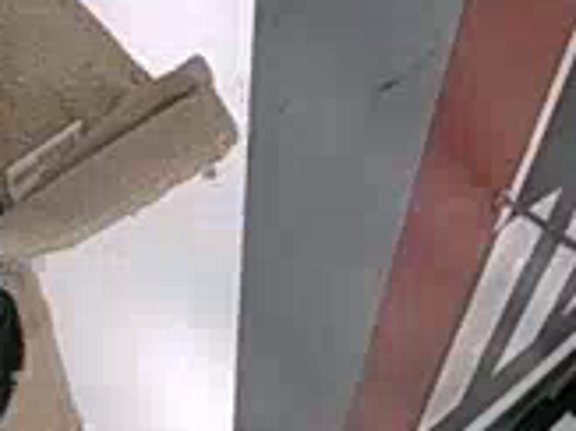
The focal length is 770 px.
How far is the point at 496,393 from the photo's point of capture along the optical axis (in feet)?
21.081

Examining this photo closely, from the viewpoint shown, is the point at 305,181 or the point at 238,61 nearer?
the point at 238,61

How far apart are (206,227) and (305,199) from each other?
1731mm

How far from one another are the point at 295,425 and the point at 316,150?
5.740 ft

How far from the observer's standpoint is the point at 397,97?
7.947ft

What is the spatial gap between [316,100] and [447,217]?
1378 millimetres

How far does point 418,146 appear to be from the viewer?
2741 mm

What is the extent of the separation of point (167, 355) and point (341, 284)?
7.363ft

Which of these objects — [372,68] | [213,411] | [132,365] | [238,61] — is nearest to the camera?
[238,61]

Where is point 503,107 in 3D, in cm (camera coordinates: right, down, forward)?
(84.4, -42.3, 306.0)

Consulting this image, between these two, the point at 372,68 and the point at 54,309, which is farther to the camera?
the point at 372,68

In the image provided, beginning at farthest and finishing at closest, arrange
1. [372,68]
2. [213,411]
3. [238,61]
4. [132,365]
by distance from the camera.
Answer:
[372,68] → [213,411] → [132,365] → [238,61]

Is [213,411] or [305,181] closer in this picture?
[213,411]

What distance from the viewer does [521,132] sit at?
131.35 inches

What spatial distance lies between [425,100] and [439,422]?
365.0cm

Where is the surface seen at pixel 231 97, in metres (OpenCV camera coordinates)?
(-0.044, -0.091, 0.593)

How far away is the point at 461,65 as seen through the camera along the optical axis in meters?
2.595

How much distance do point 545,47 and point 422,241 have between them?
3.008 feet

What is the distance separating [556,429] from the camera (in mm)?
8159

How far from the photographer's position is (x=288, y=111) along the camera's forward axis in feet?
6.767

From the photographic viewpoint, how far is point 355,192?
2605mm

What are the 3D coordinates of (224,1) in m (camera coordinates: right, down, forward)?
(-0.045, -0.147, 0.531)

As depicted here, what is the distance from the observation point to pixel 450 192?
126.14 inches
